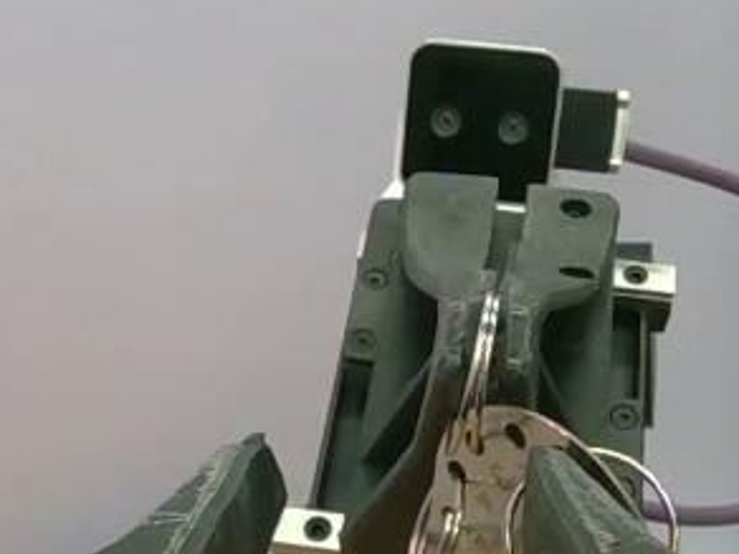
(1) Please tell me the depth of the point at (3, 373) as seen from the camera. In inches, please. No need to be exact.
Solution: Relative to the camera, the point at (3, 373) sits at a depth of 33 inches.
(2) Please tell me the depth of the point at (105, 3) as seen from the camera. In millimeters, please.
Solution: Relative to the camera, the point at (105, 3) sits at a depth of 752 millimeters.
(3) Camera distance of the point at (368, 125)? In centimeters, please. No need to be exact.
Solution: From where the picture was taken, the point at (368, 125) is about 79 centimeters away.
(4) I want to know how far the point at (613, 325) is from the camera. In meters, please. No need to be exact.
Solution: The z-distance from the camera to the point at (613, 325) is 0.27 meters.
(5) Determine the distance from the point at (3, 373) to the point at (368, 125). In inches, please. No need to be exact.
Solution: In the real scene, the point at (3, 373) and the point at (368, 125) are separated by 13 inches, point to point.
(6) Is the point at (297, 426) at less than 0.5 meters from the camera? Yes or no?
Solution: No.
